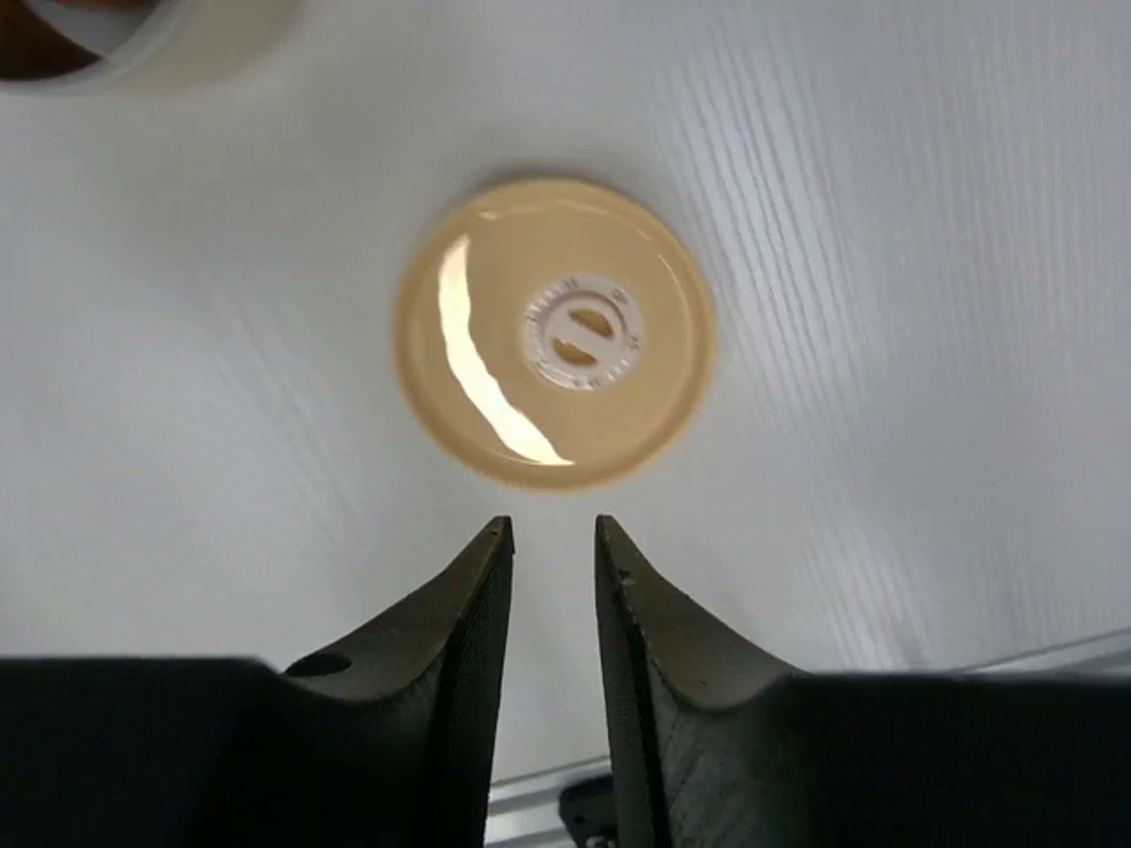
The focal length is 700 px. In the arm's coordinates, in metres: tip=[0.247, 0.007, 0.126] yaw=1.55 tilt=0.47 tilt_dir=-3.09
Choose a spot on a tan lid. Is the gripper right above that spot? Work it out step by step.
Tan lid: pixel (555, 340)
Spot straight below the gripper: (563, 361)
Gap right in the picture ≈ -0.003 m
Gap up in the picture ≈ 0.008 m
Picture right, in the arm's axes = (cos(yaw), sin(yaw)) = (cos(1.55), sin(1.55)) = (0.021, 1.000)
Picture up, in the arm's axes = (-sin(yaw), cos(yaw)) = (-1.000, 0.021)
Move = gap right · picture right + gap up · picture up = -0.003 · (0.021, 1.000) + 0.008 · (-1.000, 0.021) = (-0.008, -0.003) m
Goal = tip + move = (0.247, 0.007) + (-0.008, -0.003) = (0.239, 0.004) m
Distance to move = √((-0.008)² + (-0.003)²) = 0.009 m
Lined up (within 0.02 m)? 0.009 < 0.02, so yes
